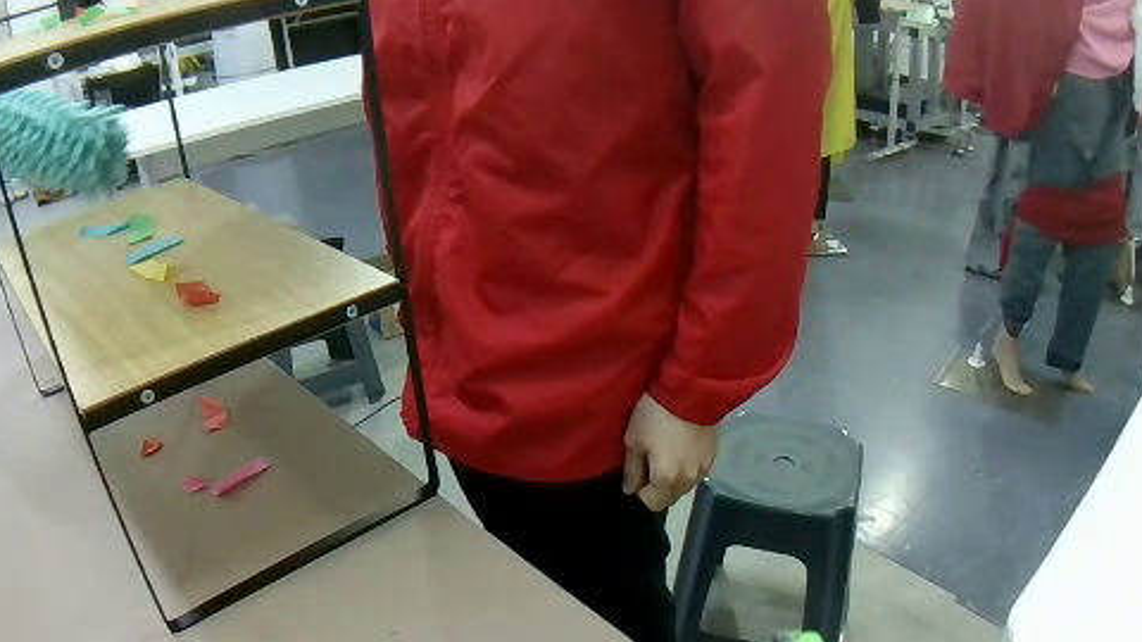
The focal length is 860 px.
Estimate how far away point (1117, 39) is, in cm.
156.8
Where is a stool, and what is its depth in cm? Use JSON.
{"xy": [783, 486], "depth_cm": 127.4}
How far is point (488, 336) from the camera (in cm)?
63.5
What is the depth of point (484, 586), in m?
0.516
